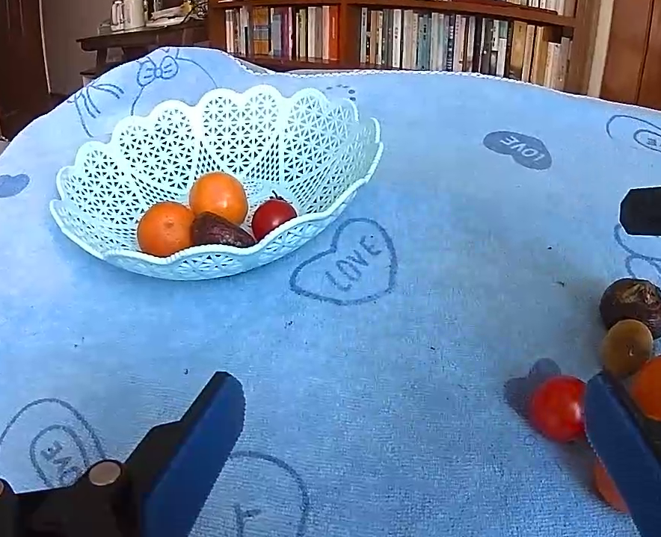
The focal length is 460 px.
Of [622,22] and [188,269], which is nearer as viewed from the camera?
[188,269]

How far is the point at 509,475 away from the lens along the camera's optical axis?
153 mm

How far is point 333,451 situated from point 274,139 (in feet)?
0.850

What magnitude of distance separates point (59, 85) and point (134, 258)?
17.411 feet

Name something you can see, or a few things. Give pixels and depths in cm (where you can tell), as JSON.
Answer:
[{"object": "dark fruit", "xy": [221, 232], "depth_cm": 24.7}, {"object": "tomato", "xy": [274, 217]}, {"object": "white lattice basket", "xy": [296, 137], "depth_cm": 35.0}]

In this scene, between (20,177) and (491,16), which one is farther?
(491,16)

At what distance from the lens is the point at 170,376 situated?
20.2 cm

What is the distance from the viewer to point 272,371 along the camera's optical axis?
0.668 feet

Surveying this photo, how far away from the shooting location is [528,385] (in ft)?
0.617

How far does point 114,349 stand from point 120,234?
98mm

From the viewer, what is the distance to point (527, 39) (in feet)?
3.732

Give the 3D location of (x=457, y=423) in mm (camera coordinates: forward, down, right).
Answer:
(176, 64, 50)

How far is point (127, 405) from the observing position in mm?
188

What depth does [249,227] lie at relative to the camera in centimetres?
30.0

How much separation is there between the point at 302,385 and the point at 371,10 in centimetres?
156.6

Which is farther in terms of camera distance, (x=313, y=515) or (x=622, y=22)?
(x=622, y=22)

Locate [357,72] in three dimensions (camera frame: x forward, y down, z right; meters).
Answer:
(0.524, -0.237, 0.027)

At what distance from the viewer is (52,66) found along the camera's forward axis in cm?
415.6
